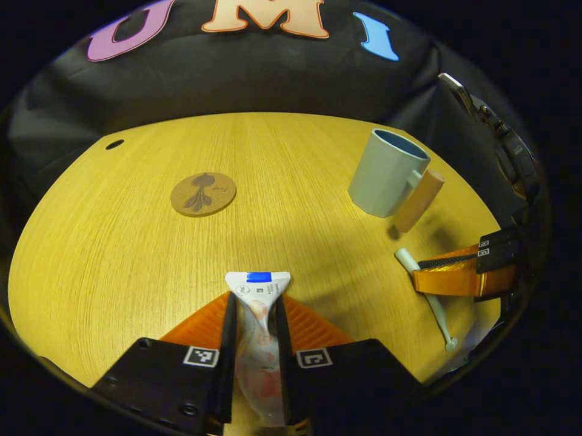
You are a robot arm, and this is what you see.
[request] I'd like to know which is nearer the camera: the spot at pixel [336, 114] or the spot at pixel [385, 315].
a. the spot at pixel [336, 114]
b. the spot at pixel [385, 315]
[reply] b
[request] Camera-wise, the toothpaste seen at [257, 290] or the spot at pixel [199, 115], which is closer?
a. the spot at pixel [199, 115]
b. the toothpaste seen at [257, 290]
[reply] b
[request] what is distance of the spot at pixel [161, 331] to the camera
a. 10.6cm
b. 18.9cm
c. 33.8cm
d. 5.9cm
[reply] a
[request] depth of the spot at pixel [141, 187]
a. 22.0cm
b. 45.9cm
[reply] a
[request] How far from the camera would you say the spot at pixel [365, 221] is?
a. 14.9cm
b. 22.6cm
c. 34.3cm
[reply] b
